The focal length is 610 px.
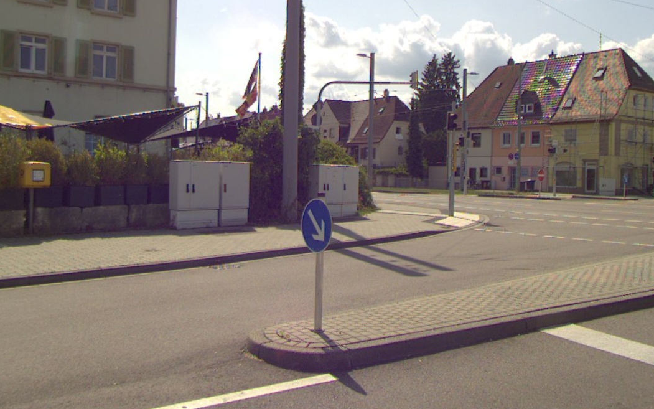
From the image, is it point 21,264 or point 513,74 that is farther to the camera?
point 513,74

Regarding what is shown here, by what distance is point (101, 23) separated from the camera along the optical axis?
2704 centimetres

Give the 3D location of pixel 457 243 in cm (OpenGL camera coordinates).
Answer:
(245, -70, -1186)

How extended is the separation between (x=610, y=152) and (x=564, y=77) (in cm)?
951

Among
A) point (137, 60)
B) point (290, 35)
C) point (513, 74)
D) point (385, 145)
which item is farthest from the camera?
point (385, 145)

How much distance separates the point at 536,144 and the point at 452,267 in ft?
173

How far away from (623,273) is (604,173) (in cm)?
4805

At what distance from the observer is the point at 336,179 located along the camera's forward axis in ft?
58.2

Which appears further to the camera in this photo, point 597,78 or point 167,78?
point 597,78

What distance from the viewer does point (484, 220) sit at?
17.2 meters

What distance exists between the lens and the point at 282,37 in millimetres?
15547

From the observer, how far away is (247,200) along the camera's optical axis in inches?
618

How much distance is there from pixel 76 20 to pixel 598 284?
83.9ft

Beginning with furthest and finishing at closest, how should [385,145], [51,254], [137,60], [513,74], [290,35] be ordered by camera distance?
[385,145] → [513,74] → [137,60] → [290,35] → [51,254]

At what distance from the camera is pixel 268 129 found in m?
16.0

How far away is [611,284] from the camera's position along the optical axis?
7119mm

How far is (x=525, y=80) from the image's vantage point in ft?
204

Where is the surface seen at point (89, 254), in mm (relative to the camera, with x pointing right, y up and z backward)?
(-3709, -757, -9386)

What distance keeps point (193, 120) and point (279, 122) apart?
2454 millimetres

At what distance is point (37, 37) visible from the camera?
1008 inches

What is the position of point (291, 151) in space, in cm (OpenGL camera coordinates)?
(-94, 131, -1570)

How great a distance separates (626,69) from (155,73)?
143 feet

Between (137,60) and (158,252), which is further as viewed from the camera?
(137,60)
